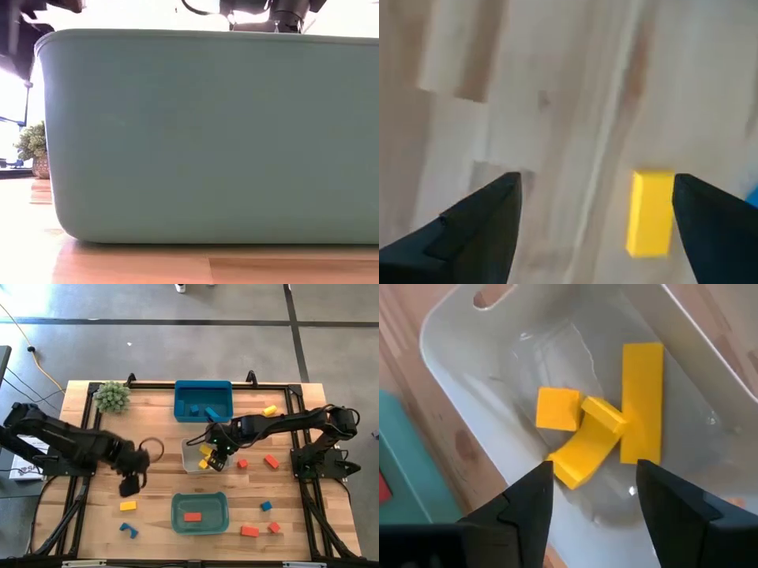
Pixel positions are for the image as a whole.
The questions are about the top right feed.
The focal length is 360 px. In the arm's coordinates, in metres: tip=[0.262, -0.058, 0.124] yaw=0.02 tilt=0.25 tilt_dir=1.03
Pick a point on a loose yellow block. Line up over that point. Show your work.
Loose yellow block: pixel (651, 215)
Where the gripper would land: (560, 128)
Error right in the image ≈ 0.064 m
Error up in the image ≈ -0.062 m
Image right, in the arm's axes = (cos(yaw), sin(yaw)) = (cos(0.02), sin(0.02)) = (1.000, 0.020)
Image up, in the arm's axes = (-sin(yaw), cos(yaw)) = (-0.020, 1.000)
Move = error right × image right + error up × image up = 0.064 × (1.000, 0.020) + (-0.062) × (-0.020, 1.000) = (0.065, -0.061) m
Target = tip + move = (0.262, -0.058) + (0.065, -0.061) = (0.327, -0.119) m
Length of the move = √(0.065² + (-0.061)²) = 0.089 m
Already lined up (within 0.02 m)? 0.089 ≥ 0.02, so no
